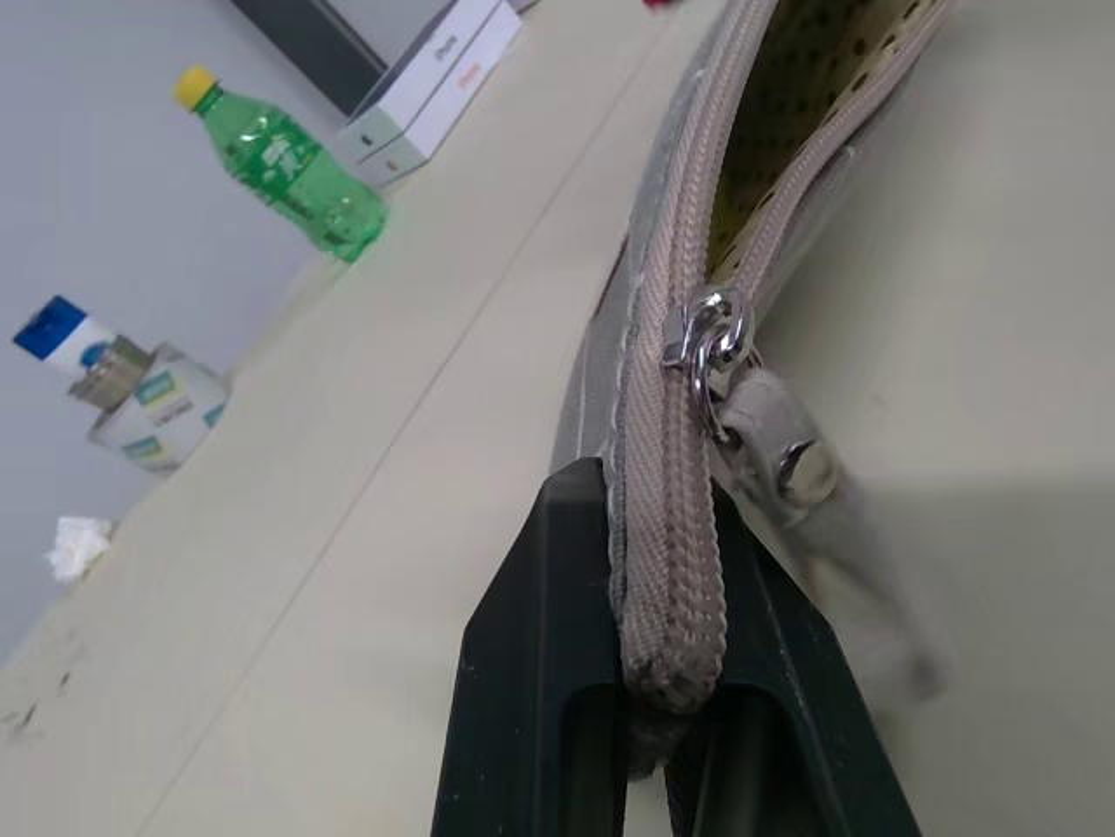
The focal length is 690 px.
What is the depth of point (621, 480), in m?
0.071
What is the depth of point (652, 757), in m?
0.064
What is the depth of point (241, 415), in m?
0.488
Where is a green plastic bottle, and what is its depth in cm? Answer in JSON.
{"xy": [265, 149], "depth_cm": 46.8}
